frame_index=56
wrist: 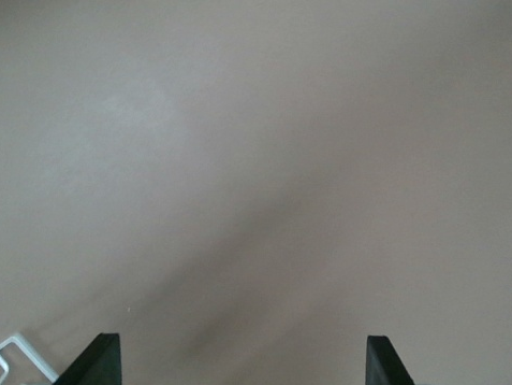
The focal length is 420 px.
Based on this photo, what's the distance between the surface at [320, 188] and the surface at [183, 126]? They're about 19.9 centimetres apart.
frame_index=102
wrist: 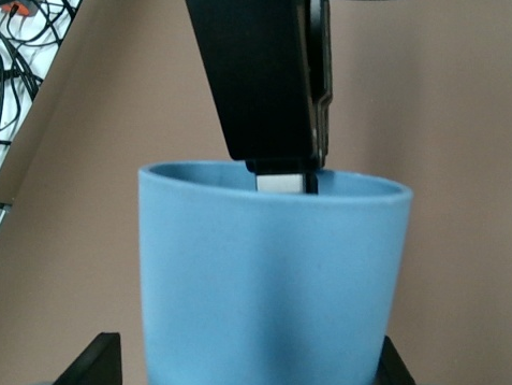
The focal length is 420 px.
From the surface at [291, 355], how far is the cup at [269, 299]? Roughly 1.8 centimetres.
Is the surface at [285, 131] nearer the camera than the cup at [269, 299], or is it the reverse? The cup at [269, 299] is closest.
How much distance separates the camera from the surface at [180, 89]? The depth is 64.3 centimetres.
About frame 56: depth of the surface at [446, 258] 61.8 centimetres from the camera.
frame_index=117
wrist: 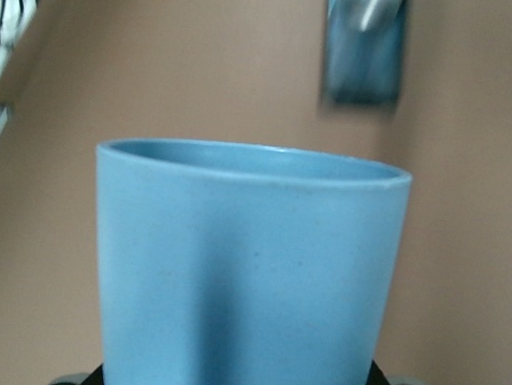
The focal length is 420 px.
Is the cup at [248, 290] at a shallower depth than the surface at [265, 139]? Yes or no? Yes.
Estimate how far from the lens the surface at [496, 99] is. It's roughly 54.8 centimetres from the lens.
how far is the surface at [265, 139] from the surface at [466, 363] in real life roughly 35.1 centimetres
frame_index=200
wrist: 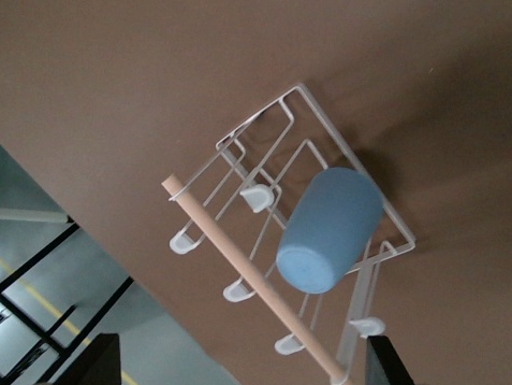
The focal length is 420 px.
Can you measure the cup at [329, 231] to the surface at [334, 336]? About 33.2 centimetres, straight-line.
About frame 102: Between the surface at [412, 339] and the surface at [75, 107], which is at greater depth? Farther: the surface at [75, 107]
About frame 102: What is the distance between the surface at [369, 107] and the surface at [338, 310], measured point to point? About 53.3 centimetres, straight-line.
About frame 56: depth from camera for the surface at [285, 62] Roughly 54.4 centimetres from the viewpoint.
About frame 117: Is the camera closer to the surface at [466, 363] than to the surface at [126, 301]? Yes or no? No.
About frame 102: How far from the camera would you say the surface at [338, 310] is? The surface at [338, 310] sits about 11.4 centimetres away.
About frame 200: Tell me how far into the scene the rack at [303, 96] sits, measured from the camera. Somewhere near 41.6 centimetres.
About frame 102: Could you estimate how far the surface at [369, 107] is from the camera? 60.2 centimetres from the camera.
